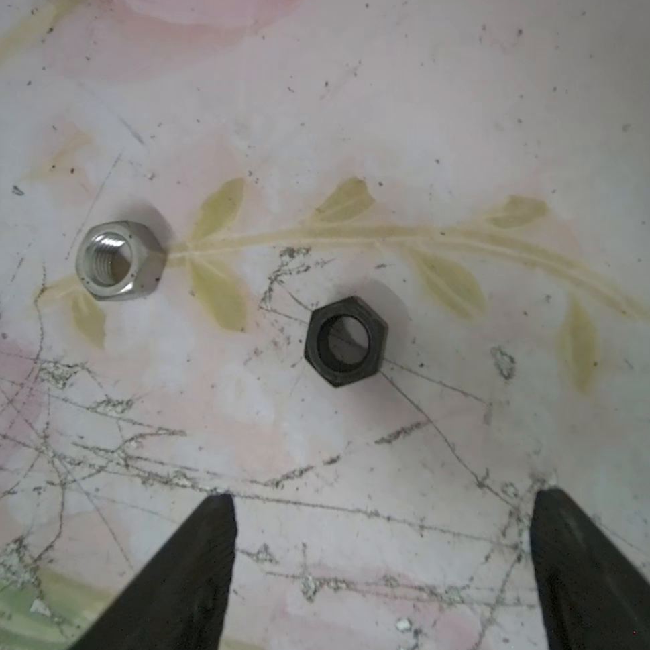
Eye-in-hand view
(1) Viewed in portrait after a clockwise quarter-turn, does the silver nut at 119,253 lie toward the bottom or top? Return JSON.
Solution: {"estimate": "top"}
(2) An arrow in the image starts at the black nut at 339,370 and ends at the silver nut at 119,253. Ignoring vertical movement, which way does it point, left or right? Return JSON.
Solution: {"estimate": "left"}
